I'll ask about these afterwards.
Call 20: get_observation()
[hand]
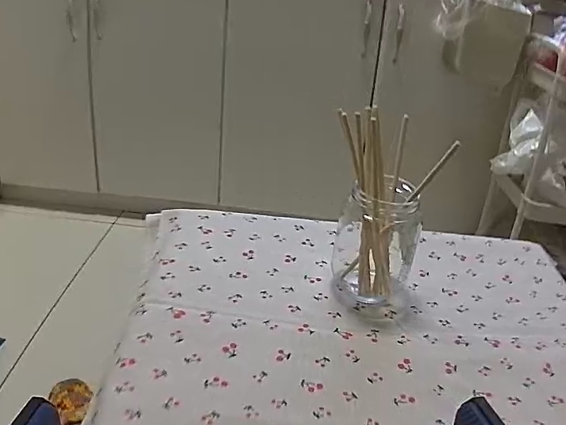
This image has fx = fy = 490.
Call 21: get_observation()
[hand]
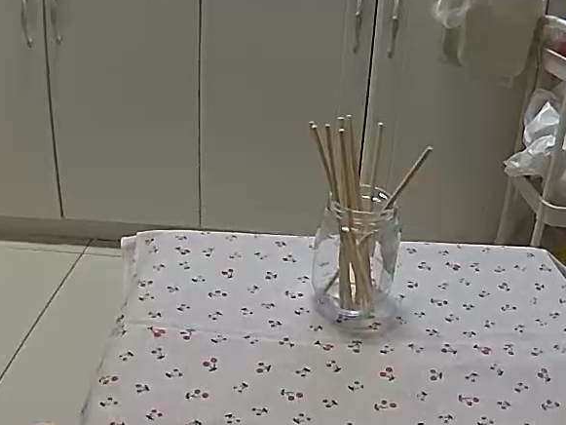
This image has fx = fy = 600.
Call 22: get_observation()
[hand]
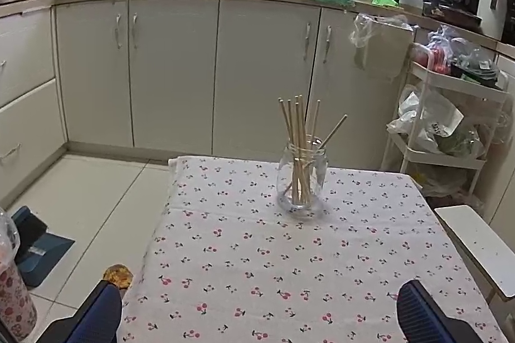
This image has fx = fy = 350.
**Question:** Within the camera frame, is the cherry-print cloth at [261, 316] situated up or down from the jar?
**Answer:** down

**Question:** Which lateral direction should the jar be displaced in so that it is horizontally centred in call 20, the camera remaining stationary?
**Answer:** left

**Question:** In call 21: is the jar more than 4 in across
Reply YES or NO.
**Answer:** NO.

